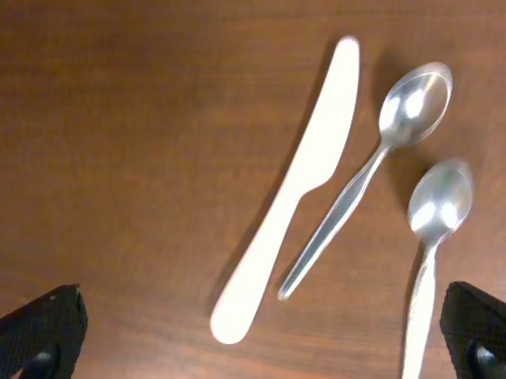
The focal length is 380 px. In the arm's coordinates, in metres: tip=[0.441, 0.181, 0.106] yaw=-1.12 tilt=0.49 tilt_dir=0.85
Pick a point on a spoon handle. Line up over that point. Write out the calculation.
Spoon handle: at (347, 202)
Spot straight below the gripper: (307, 230)
Error right in the picture ≈ 0.022 m
Error up in the picture ≈ 0.016 m
Picture right, in the arm's axes = (cos(yaw), sin(yaw)) = (cos(-1.12), sin(-1.12)) = (0.436, -0.900)
Picture up, in the arm's axes = (-sin(yaw), cos(yaw)) = (0.900, 0.436)
Move = error right × picture right + error up × picture up = 0.022 × (0.436, -0.900) + 0.016 × (0.900, 0.436) = (0.024, -0.013) m
Goal = tip + move = (0.441, 0.181) + (0.024, -0.013) = (0.465, 0.168) m
Length of the move = √(0.024² + (-0.013)²) = 0.027 m
Lined up already (within 0.02 m)? 0.027 ≥ 0.02, so no
